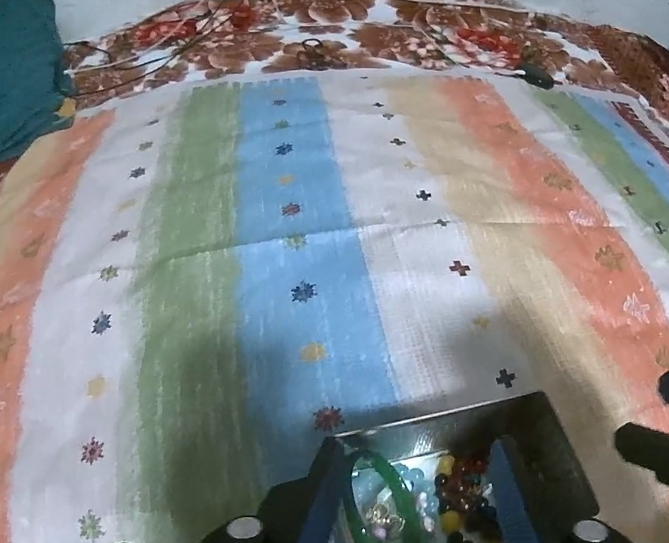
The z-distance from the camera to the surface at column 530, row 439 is 244 mm.
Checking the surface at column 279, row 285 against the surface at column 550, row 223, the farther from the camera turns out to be the surface at column 550, row 223.
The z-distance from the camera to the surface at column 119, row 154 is 530 mm.
